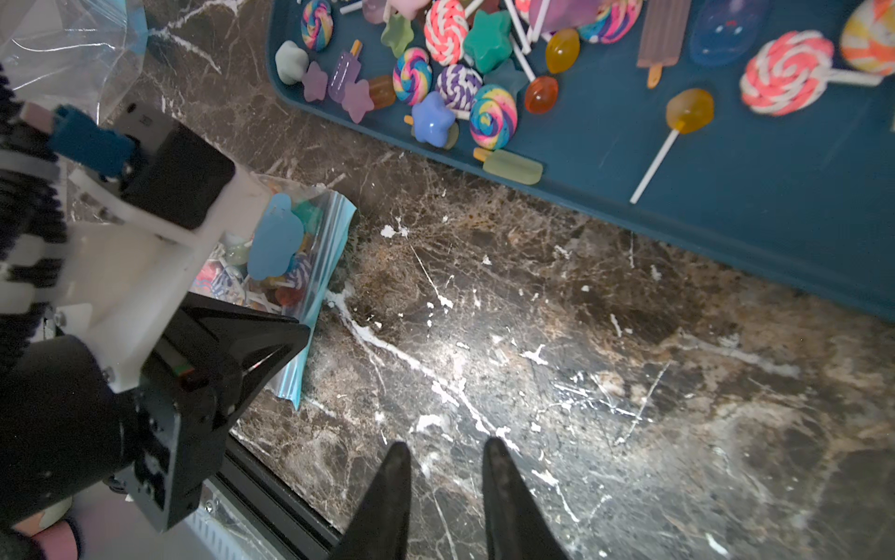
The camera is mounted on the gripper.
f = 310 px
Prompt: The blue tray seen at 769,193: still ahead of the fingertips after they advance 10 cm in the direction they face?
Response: no

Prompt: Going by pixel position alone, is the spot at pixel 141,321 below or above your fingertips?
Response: above

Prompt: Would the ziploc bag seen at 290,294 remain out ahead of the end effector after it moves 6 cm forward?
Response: yes

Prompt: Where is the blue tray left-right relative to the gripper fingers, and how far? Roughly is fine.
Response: right 12 cm

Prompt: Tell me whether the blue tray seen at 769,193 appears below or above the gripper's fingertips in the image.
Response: above

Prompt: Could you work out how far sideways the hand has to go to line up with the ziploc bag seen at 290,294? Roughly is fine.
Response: left 11 cm

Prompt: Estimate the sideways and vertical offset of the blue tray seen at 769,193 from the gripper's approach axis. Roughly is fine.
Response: right 12 cm, up 6 cm

